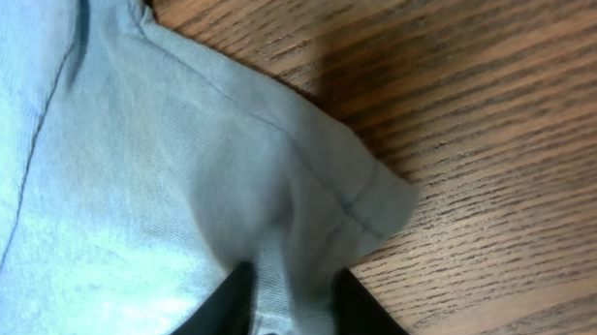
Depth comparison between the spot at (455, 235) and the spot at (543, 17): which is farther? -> It would be the spot at (455, 235).
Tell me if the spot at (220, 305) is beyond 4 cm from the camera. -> Yes
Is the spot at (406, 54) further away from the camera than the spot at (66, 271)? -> No
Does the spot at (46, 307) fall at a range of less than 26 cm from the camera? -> Yes
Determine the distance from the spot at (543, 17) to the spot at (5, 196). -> Somewhere around 16.8 cm.
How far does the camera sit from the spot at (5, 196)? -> Around 11.0 cm.
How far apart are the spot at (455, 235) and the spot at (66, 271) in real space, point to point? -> 14.1 cm or so.
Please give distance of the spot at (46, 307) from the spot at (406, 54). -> Around 17.0 cm, point to point.
